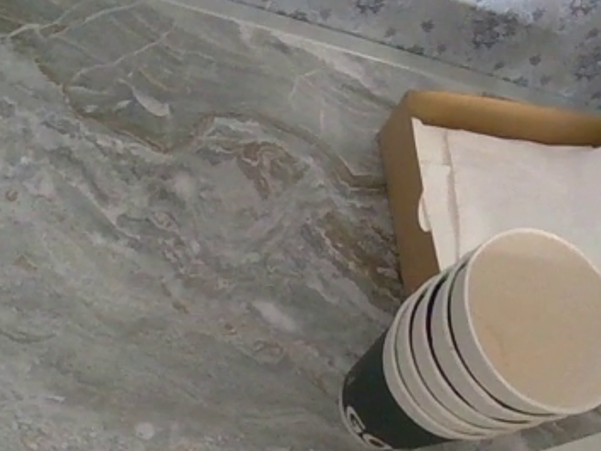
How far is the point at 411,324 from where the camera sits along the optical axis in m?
0.330

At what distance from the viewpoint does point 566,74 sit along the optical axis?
2.180 ft

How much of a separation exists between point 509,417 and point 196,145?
0.979 feet

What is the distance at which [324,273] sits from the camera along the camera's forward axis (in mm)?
478

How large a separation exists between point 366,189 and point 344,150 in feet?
0.122

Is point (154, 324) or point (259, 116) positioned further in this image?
point (259, 116)

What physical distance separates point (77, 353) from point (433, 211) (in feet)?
0.887

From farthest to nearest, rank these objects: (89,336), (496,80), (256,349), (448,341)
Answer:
(496,80), (256,349), (89,336), (448,341)

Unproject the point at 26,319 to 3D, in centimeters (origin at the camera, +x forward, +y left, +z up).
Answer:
(39.5, 16.2, -5.6)

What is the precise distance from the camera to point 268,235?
0.478m

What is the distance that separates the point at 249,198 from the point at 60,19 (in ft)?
0.629

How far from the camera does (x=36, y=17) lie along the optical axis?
503 millimetres

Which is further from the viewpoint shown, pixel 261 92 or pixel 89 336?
pixel 261 92

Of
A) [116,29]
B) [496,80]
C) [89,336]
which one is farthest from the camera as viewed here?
[496,80]

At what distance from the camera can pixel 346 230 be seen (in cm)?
50.2

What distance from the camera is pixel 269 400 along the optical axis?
1.375 ft

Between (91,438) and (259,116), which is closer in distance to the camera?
(91,438)

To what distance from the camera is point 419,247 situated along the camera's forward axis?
0.471 meters

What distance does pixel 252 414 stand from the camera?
0.411m

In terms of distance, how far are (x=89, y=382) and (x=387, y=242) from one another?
0.238 meters

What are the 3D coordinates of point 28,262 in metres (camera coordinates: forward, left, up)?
(0.413, 0.167, -0.023)

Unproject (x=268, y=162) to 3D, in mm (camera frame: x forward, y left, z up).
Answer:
(508, 24, 46)

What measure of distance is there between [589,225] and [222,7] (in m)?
0.351
